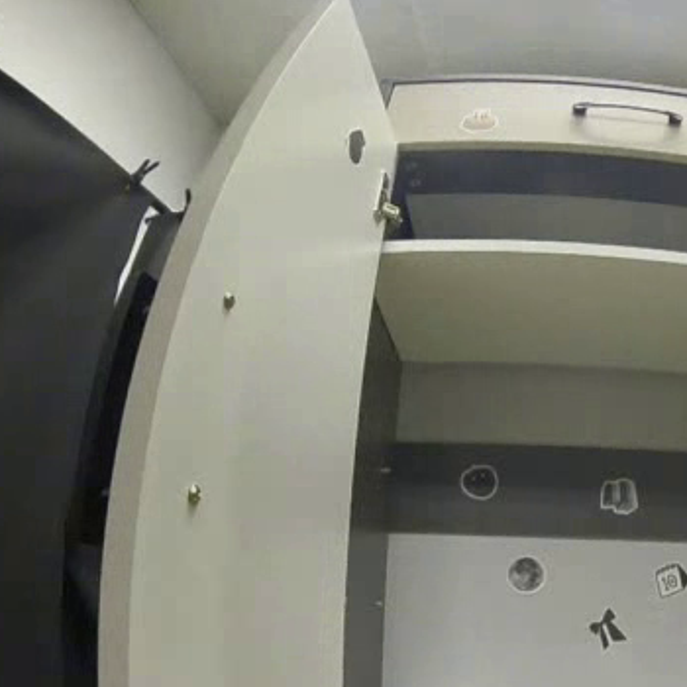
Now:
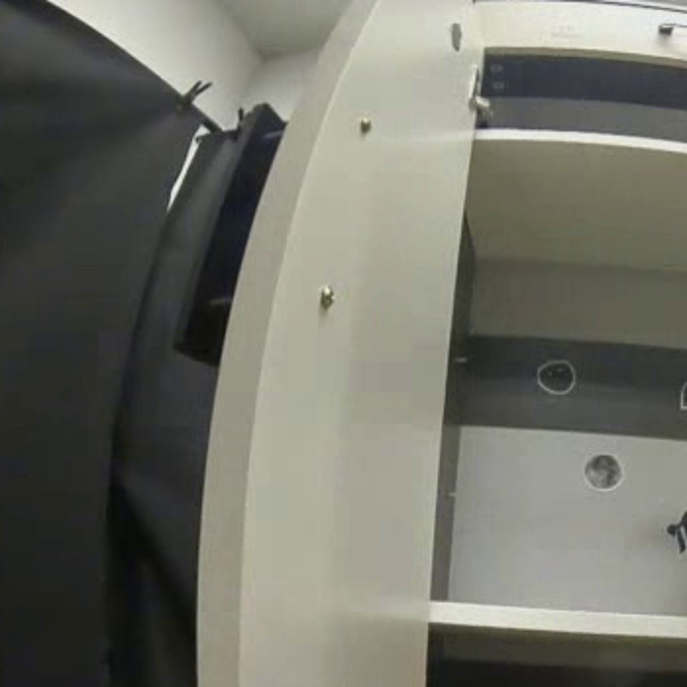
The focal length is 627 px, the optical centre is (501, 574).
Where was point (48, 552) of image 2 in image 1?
[7, 642]
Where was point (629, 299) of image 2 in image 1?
[548, 397]
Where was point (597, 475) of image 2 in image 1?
[520, 578]
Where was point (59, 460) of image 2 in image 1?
[15, 553]
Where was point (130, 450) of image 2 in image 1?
[83, 541]
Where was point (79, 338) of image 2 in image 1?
[32, 433]
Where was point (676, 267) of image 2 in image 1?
[593, 363]
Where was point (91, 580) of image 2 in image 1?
[48, 668]
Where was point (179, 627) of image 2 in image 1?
out of view
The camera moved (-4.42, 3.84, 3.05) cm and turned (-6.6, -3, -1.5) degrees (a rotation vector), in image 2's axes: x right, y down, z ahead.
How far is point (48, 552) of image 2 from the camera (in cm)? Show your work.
In image 1: (7, 642)
Lens distortion: too large to triangulate
Depth by eye: about 62.1 cm
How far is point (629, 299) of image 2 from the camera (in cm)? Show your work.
In image 1: (548, 397)
Lens distortion: too large to triangulate
Depth by eye: about 60.9 cm
